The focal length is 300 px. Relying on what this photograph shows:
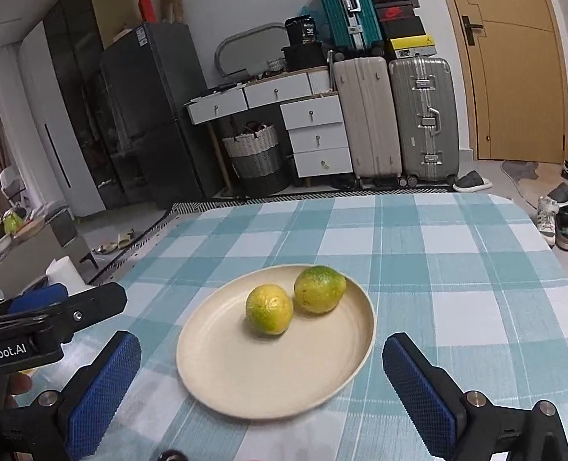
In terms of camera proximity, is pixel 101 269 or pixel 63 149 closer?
pixel 101 269

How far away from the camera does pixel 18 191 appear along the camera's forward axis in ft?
8.919

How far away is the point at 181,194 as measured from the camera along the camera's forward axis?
2191mm

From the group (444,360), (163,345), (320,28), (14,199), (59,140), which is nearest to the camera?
(444,360)

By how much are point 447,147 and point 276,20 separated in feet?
4.755

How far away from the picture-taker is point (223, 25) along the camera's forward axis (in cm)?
186.0

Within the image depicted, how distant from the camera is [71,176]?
8.476 ft

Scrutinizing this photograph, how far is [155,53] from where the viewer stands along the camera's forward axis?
163.3cm

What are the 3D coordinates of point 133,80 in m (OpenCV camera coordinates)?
(-1.074, -1.139, 1.775)

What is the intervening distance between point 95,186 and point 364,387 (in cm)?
314.0

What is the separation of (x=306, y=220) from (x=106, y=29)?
2.492m

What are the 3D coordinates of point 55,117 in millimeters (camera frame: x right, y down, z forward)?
(-2320, -1255, 2217)

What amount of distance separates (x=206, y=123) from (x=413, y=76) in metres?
1.333

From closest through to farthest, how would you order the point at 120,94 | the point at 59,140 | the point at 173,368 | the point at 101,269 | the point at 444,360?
the point at 444,360
the point at 173,368
the point at 101,269
the point at 120,94
the point at 59,140

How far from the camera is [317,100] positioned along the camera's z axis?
157.6cm

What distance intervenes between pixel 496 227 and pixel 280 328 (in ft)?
1.167

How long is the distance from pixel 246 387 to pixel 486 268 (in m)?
0.307

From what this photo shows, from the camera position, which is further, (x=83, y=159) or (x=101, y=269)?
(x=83, y=159)

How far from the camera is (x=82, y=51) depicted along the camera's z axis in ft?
5.877

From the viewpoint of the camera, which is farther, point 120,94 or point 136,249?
point 120,94

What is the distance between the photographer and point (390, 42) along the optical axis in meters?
1.357

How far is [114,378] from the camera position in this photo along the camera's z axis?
76mm

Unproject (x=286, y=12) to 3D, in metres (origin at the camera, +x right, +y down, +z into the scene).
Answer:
(0.049, -1.572, 1.696)
